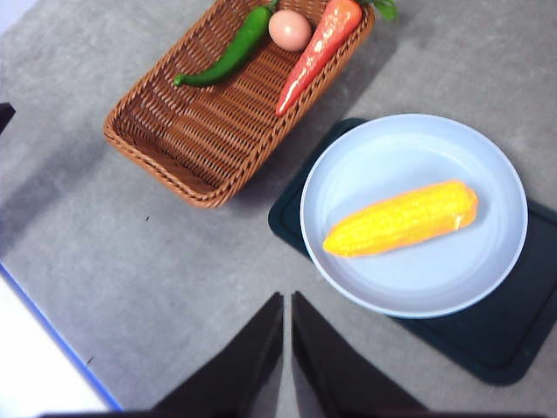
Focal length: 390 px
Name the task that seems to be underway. Moving food items between basket and plate.
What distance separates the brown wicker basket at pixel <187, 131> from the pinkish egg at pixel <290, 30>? 0.169 m.
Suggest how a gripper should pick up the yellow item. Grip gently across its middle.
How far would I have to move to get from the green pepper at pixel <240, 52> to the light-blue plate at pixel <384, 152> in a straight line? 0.218 m.
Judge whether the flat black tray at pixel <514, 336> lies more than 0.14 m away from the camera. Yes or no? Yes.
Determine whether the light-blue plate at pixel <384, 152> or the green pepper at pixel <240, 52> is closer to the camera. The light-blue plate.
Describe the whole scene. A wicker basket holding a green pepper, a pinkish egg-like object and a red-orange vegetable sits on a grey surface. Nearby, a pale blue plate with a yellow ear of corn rests on a dark, flat base. Dark gripper parts show at the bottom edge.
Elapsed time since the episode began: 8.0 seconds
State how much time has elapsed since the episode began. 8.0 seconds have elapsed since the episode began.
